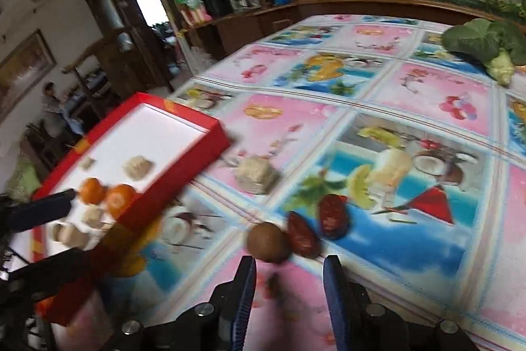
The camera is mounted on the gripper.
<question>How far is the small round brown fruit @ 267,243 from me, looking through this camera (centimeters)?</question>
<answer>Approximately 13 cm.</answer>
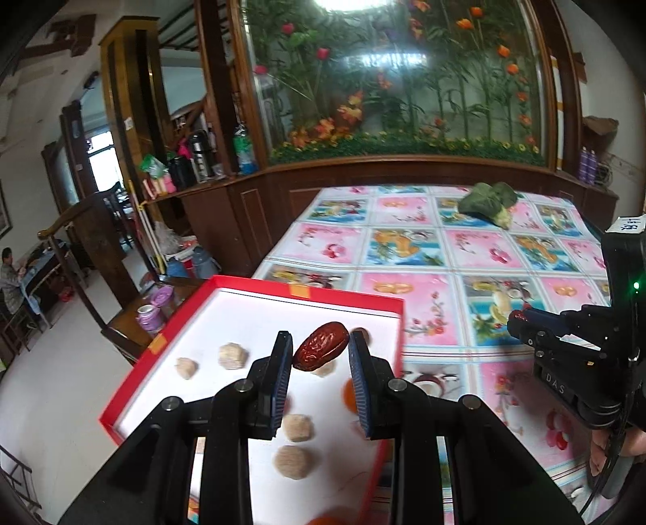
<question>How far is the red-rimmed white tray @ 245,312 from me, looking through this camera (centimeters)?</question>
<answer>Approximately 31 cm.</answer>
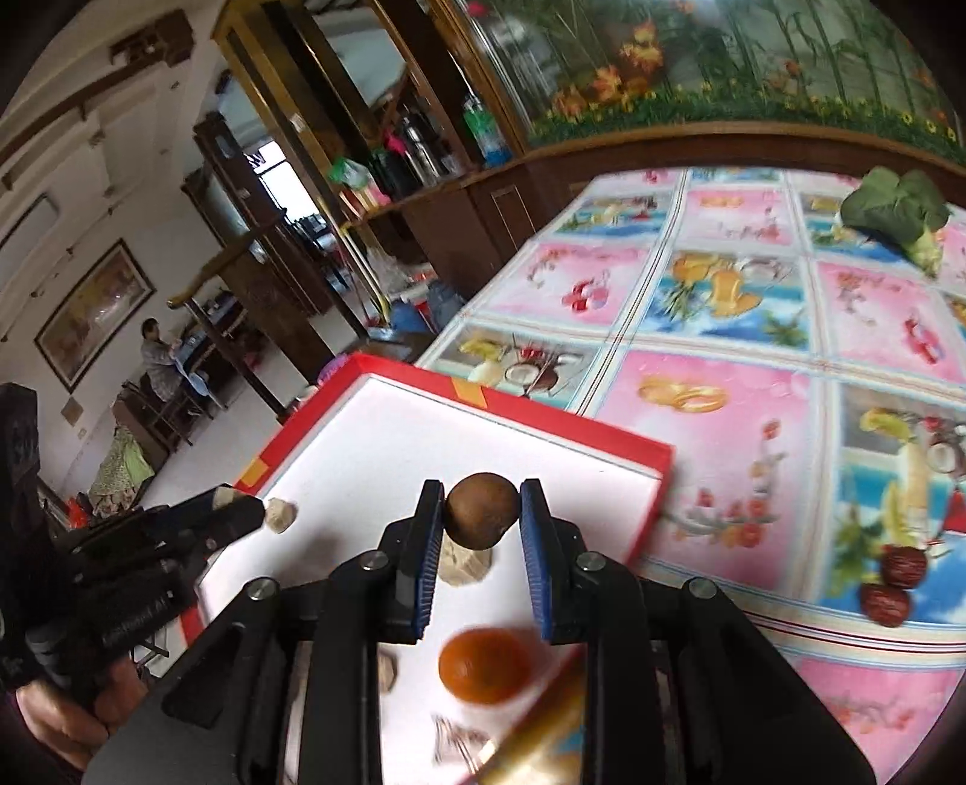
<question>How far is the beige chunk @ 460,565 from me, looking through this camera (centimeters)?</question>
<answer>Approximately 15 cm.</answer>
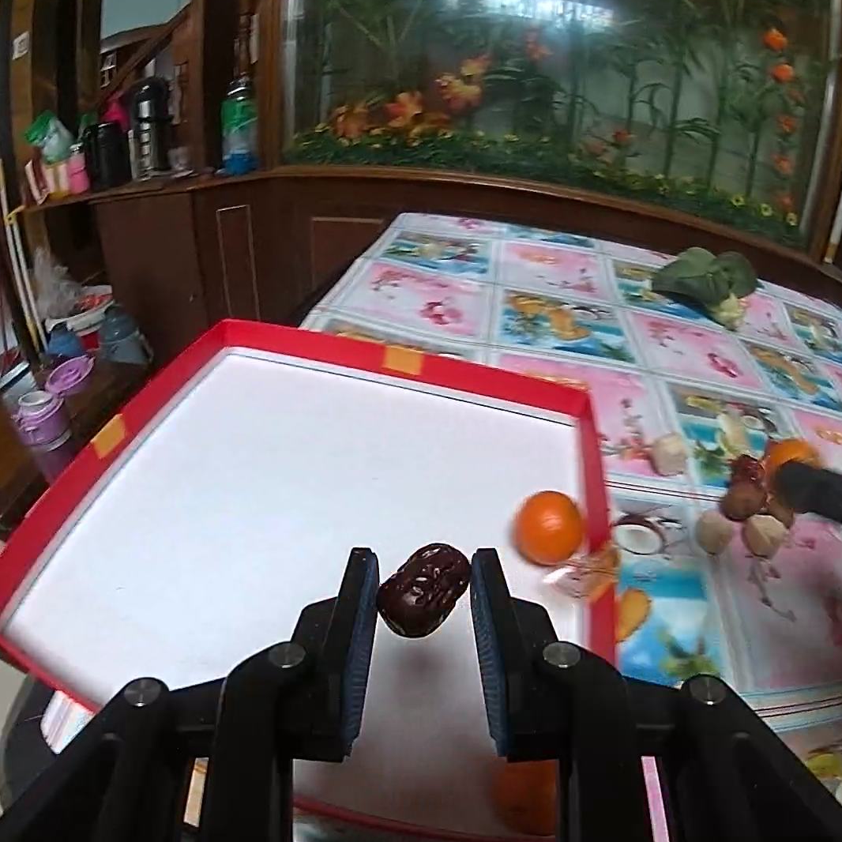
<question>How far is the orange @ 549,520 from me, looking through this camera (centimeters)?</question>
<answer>Approximately 21 cm.</answer>
